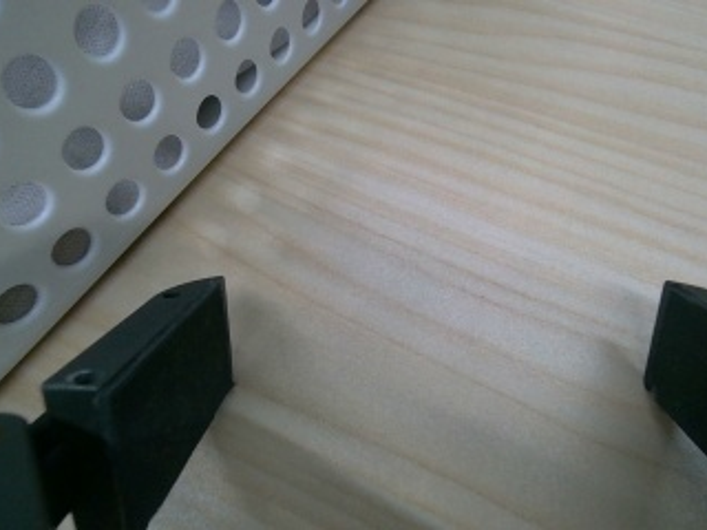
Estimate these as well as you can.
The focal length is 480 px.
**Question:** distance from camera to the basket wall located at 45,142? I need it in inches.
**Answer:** It's 3.5 in away.

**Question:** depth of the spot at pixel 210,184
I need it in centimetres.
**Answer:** Roughly 12.7 cm.

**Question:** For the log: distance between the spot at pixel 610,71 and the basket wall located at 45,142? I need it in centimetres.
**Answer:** About 14.5 cm apart.

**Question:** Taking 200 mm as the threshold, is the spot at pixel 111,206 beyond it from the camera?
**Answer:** no

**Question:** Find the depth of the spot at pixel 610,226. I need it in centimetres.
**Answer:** Looks like 11.3 cm.

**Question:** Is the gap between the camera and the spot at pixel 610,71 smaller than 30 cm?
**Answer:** yes

